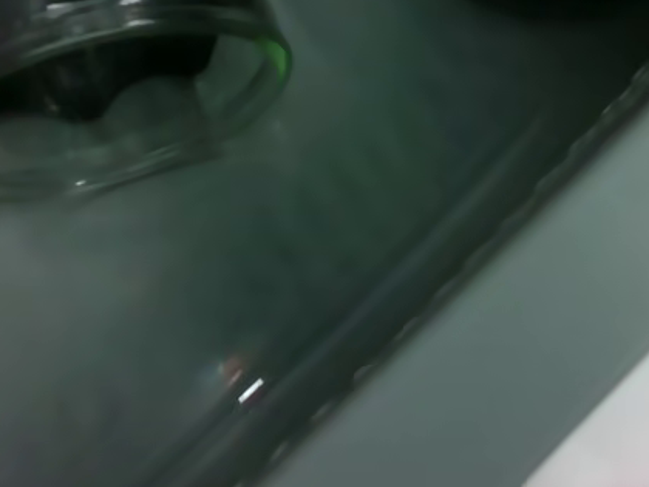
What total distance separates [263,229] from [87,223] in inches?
1.56

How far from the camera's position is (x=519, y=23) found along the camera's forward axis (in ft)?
0.727

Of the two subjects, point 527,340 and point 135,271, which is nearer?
point 527,340

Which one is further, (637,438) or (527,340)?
(637,438)

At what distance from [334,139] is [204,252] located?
0.039m

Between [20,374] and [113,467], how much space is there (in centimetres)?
2.9

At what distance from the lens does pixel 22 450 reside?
0.673 feet

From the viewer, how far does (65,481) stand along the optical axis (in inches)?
8.04

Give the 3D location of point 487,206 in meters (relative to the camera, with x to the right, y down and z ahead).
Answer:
(0.037, -0.008, 0.212)

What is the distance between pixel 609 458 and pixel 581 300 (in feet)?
0.552

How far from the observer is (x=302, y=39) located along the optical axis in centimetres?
22.0

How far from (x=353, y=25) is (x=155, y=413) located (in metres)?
0.100

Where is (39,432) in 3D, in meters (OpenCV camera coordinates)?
(-0.061, 0.040, 0.206)

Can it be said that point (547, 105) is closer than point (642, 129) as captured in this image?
No

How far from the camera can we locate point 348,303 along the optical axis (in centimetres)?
21.1

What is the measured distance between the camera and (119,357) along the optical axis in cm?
20.8

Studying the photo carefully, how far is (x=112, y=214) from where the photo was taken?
213mm

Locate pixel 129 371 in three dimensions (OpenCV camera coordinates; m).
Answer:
(-0.043, 0.028, 0.208)

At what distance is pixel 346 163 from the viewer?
0.216m

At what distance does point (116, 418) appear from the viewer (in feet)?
0.677

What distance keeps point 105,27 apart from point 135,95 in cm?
6.4
